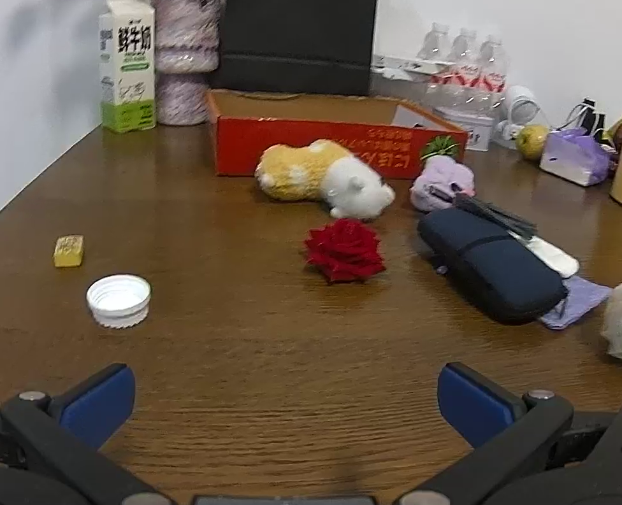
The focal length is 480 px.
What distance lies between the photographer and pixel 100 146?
63.5cm

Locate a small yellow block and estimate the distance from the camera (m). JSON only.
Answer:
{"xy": [70, 250], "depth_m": 0.334}

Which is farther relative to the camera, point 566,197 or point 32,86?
point 32,86

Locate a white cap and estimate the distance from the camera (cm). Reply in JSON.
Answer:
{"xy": [118, 300], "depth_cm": 27.7}

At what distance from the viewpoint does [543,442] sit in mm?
76

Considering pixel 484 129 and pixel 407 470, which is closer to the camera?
pixel 407 470

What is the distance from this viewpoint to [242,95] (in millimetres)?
716

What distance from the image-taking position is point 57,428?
3.01 inches

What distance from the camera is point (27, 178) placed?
0.887 metres

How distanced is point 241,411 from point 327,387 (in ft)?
0.166

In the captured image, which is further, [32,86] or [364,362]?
[32,86]

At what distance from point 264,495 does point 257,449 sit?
27 millimetres

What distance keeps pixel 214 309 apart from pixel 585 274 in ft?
1.146

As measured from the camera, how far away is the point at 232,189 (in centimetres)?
51.6

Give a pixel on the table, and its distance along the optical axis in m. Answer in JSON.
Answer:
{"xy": [225, 367], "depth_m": 0.261}

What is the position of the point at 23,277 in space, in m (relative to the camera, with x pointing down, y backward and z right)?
(0.020, -0.313, -0.217)

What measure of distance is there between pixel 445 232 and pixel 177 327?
22.9 cm

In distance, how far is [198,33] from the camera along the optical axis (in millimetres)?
703

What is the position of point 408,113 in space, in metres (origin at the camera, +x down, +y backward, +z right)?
(-0.229, -0.755, 0.162)

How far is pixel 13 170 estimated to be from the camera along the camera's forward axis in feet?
2.861
